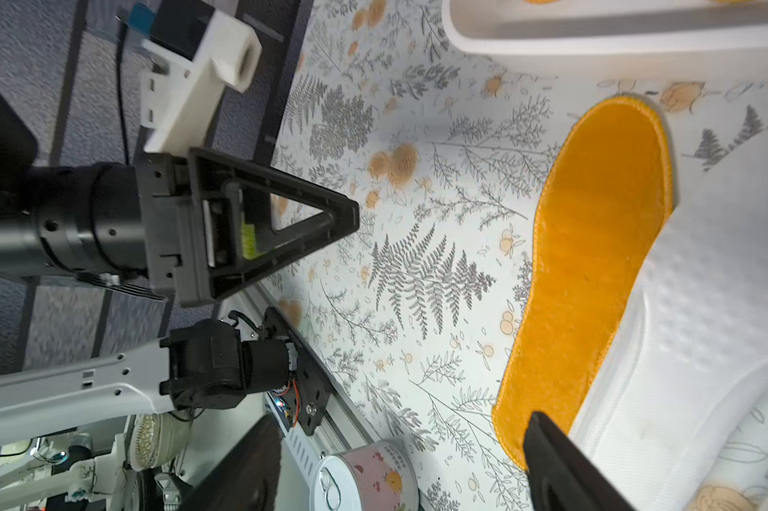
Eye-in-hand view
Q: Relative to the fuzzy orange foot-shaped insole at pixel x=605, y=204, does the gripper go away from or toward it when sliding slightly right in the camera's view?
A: toward
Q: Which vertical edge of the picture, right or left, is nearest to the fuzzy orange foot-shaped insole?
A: right
